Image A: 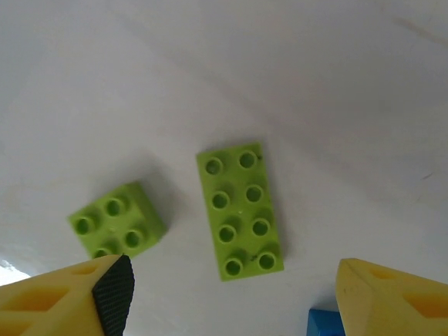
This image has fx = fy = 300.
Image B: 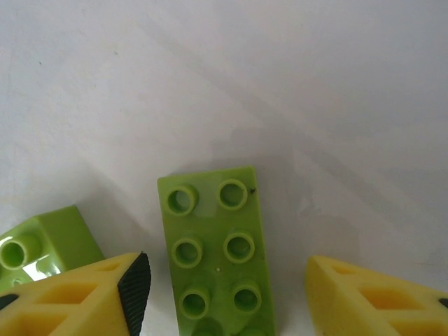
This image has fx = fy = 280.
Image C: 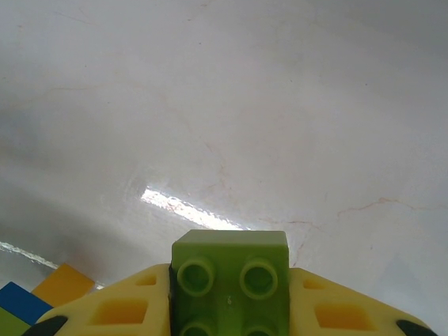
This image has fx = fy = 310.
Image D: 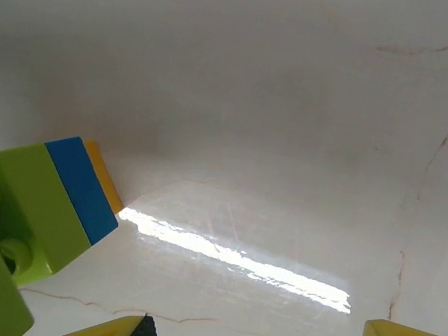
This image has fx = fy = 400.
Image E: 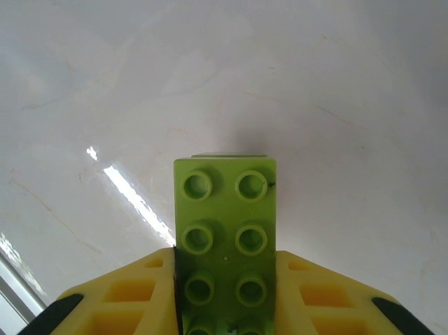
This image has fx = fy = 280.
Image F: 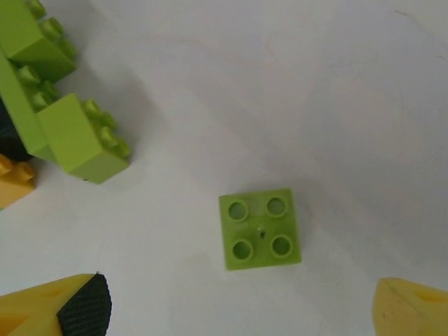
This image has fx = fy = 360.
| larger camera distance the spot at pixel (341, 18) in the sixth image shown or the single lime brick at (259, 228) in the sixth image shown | The spot at pixel (341, 18) in the sixth image shown |
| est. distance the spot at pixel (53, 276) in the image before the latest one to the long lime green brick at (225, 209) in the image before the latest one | 19.2 cm |
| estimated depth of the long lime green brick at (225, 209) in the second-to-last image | 8.1 cm |
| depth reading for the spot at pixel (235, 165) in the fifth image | 8.0 cm |
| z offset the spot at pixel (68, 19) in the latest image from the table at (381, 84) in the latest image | 2.9 cm |
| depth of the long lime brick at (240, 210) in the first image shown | 14.4 cm |
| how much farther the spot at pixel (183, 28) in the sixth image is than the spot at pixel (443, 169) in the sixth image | 3.1 cm |
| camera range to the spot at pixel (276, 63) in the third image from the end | 15.2 cm |
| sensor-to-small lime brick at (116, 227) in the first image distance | 13.8 cm |
